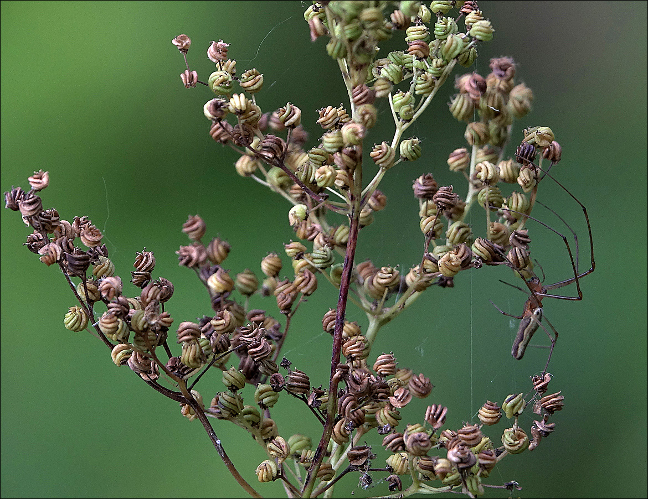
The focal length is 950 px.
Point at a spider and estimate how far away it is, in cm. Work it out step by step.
Pixel: (545, 290)
Edge pixels: (520, 358), (553, 162)
Span in the image = √((553 − 520)² + (358 − 162)²) = 199 px
Real span ≈ 2.8 cm
Depth = focal length × real span / span in the image = 950 × 2.8 / 199 = 13.4 cm
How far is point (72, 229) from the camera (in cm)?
11.2
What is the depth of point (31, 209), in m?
0.11
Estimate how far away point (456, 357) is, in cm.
20.3
